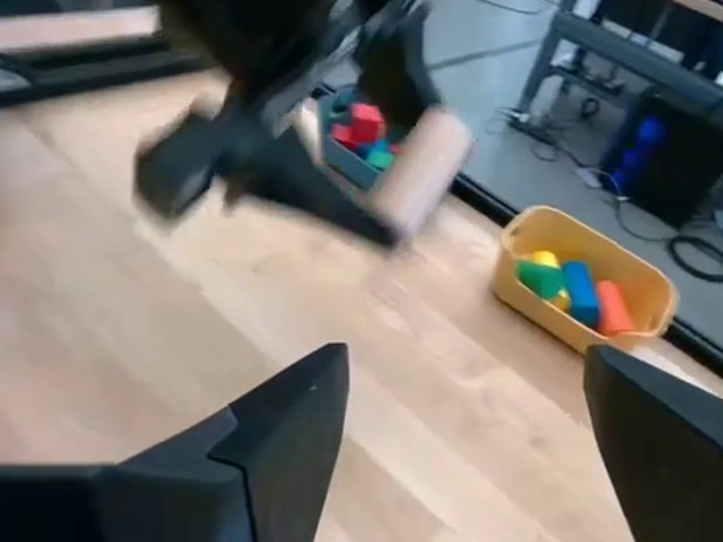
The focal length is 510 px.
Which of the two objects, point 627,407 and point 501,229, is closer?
point 627,407

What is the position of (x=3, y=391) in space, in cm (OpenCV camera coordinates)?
(-21.7, 7.4, 33.9)

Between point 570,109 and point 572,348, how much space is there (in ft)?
9.025

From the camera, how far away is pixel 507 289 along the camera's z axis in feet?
1.471

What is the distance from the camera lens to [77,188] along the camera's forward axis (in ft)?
1.567

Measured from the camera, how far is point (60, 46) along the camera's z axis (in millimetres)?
602

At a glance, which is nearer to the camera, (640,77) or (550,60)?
(640,77)

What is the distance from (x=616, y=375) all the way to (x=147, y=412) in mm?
321

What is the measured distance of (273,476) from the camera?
2.69 inches

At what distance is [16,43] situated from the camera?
60.3 cm

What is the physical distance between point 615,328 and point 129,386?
0.384 meters

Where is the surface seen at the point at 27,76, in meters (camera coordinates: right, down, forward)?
(-0.328, -0.193, 0.546)

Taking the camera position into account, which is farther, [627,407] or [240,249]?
[240,249]

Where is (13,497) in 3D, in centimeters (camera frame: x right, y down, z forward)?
(-2.4, 1.6, 3.9)

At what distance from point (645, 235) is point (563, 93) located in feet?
3.964

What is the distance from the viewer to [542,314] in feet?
1.419

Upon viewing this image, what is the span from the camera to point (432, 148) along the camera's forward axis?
24.0 centimetres

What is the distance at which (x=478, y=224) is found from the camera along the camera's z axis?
0.550 metres

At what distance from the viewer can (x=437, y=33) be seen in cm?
329.5

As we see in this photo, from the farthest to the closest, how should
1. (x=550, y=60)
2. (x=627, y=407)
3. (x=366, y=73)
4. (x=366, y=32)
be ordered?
1. (x=550, y=60)
2. (x=366, y=73)
3. (x=366, y=32)
4. (x=627, y=407)

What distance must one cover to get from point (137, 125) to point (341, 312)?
31.5cm

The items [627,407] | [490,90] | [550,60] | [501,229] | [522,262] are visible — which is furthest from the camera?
[490,90]
